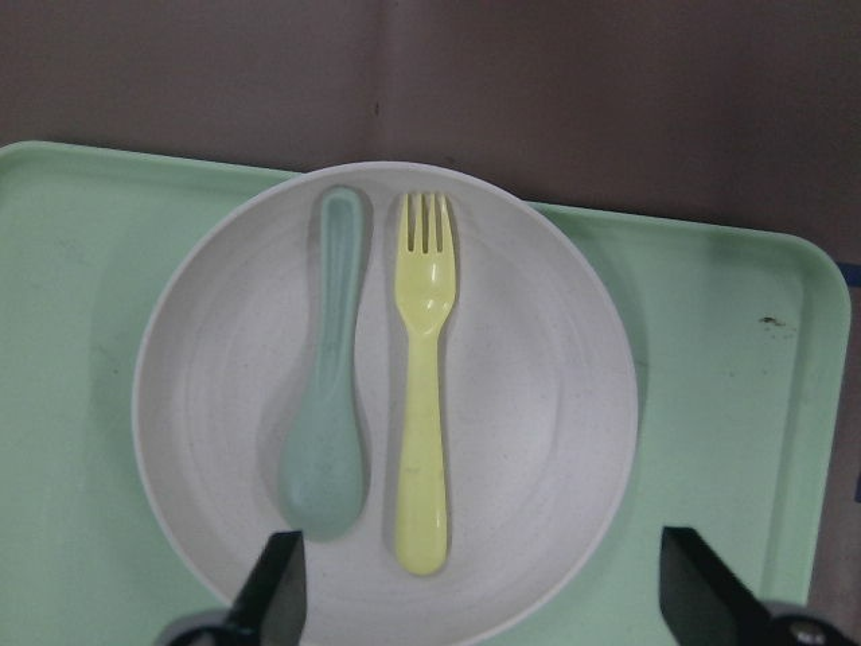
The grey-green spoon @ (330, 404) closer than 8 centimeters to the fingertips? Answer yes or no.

No.

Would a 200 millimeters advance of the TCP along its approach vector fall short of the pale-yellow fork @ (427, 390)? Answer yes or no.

No.

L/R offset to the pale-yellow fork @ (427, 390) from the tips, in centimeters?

1.6 to the left

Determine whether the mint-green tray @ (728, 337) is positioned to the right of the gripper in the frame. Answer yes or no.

Yes.

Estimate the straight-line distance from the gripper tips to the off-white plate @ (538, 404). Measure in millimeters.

119

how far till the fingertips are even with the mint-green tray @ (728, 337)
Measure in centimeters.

12.3

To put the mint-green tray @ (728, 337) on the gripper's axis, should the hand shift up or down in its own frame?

up

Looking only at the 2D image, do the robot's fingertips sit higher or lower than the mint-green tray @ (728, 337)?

Lower.

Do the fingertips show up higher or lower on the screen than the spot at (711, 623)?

Higher.

